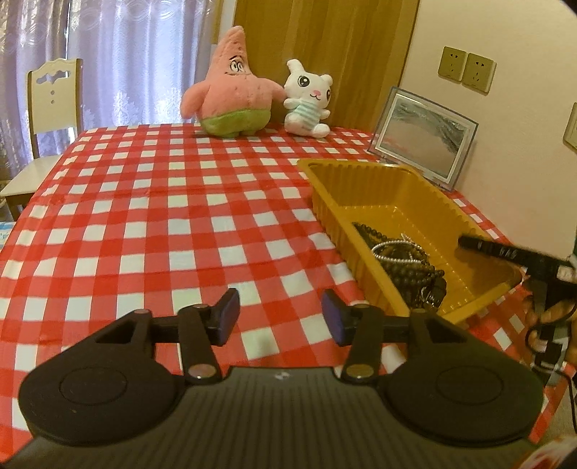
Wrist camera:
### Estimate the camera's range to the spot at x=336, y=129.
683 mm

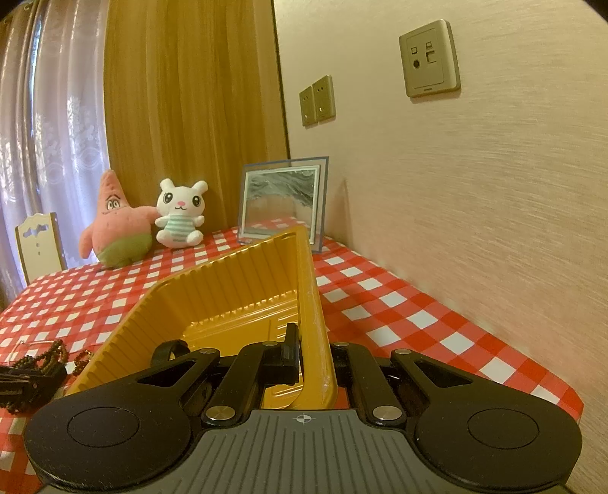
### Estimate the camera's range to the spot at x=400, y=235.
378 mm

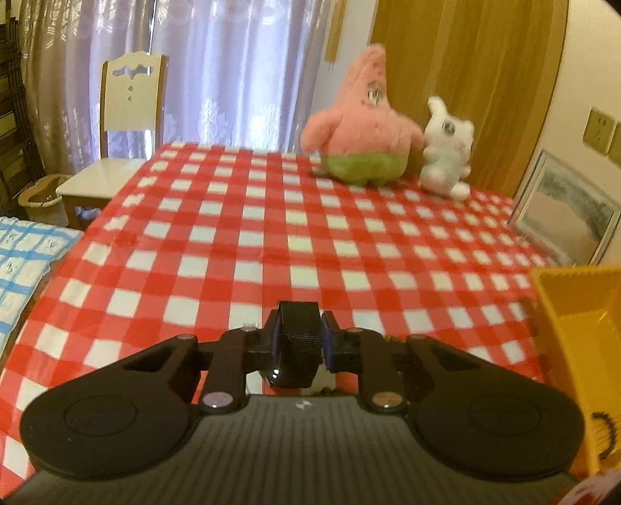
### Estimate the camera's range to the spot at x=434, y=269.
321 mm

